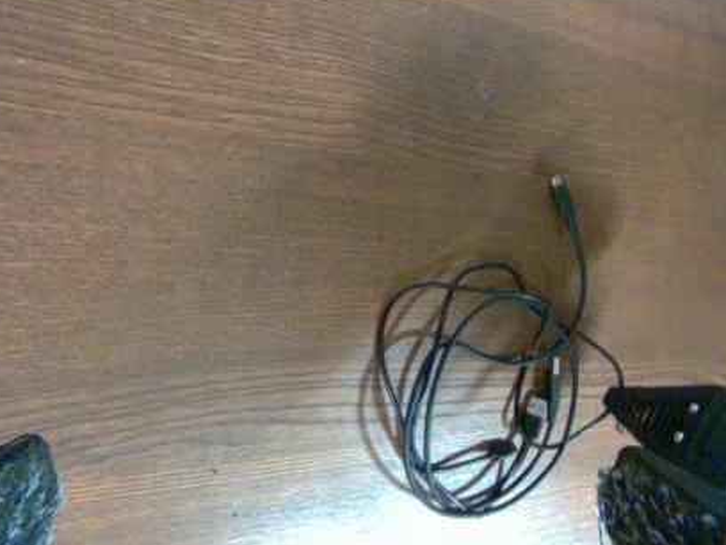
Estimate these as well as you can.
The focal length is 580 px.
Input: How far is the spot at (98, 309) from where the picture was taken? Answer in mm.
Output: 280 mm
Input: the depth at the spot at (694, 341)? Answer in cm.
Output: 53.3 cm
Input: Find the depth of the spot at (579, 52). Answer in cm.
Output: 44.1 cm
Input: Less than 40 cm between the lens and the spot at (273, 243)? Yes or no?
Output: Yes
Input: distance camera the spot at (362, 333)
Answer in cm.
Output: 35.7 cm
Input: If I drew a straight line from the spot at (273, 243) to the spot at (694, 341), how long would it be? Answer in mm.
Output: 417 mm
